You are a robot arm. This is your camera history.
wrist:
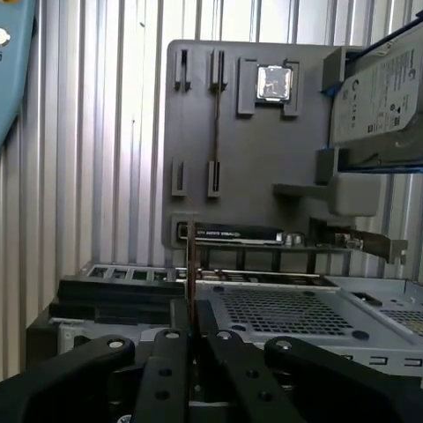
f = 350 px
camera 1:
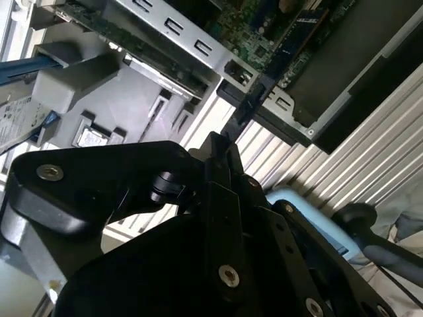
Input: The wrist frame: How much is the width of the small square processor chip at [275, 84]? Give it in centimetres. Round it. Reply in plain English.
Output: 3cm or so.
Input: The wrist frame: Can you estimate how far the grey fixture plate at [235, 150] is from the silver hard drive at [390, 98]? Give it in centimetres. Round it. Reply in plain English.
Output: I'd say 14cm.
